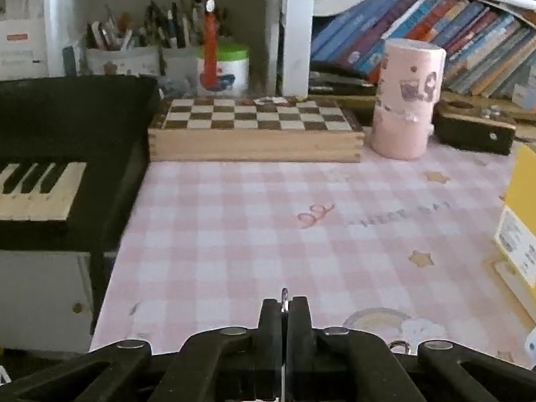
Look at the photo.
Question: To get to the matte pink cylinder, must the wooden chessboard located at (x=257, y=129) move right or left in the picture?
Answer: right

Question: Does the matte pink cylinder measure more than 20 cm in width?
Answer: no

